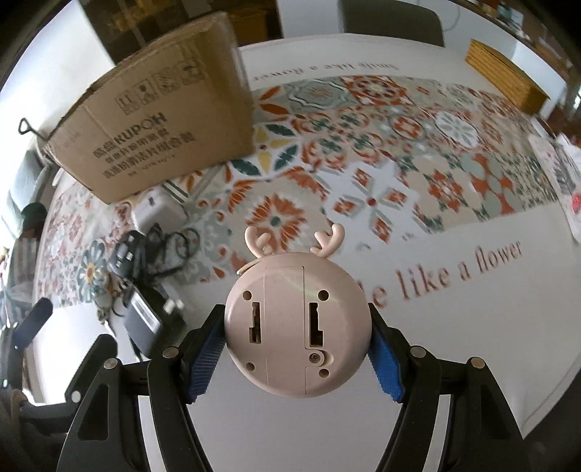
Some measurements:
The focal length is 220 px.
Can you estimate how far the spot at x=390, y=238 is from the spot at x=351, y=364? (in centimetres) Reply in plain English.
Answer: About 13.0 cm.
Between the spot at x=257, y=432 and the spot at x=306, y=152, which is at greater depth? Reply in plain English.
Answer: Probably the spot at x=306, y=152.
i need the depth for the spot at x=143, y=204
(in centimetres) Reply in plain English.
Answer: 17.5 cm.
